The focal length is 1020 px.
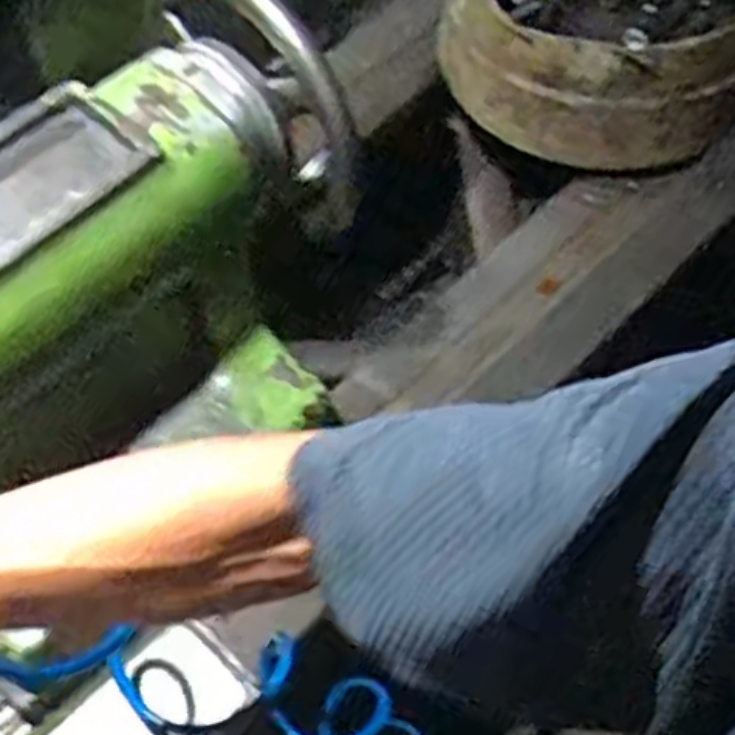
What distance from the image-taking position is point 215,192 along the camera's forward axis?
0.637 m

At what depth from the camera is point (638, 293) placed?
0.923 metres

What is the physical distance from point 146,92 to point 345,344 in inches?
14.76

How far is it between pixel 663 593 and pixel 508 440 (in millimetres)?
68

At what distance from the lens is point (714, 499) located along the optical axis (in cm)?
26.2

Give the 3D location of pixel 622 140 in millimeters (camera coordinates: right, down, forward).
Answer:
(222, -195, 941)

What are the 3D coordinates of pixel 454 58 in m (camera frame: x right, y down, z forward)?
(0.079, -0.287, 1.013)

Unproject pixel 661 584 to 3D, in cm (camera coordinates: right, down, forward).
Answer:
(8.2, 6.1, 28.6)

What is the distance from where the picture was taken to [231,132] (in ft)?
2.057

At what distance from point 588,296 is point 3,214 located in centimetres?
51.7

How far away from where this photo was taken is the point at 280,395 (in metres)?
0.738

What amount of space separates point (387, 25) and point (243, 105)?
456 mm

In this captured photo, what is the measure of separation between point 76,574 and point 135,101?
1.087 feet

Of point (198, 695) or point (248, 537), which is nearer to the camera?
point (248, 537)

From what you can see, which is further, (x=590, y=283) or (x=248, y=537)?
(x=590, y=283)

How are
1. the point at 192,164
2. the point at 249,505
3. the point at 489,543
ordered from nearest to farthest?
the point at 489,543
the point at 249,505
the point at 192,164

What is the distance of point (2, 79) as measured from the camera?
5.522ft

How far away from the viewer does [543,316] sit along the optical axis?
915 millimetres

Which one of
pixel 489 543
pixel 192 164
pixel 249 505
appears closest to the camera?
pixel 489 543

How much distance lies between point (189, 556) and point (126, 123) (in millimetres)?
310

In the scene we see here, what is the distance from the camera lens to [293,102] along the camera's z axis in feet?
2.126

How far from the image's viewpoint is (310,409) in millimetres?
736

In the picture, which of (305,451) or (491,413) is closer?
(491,413)
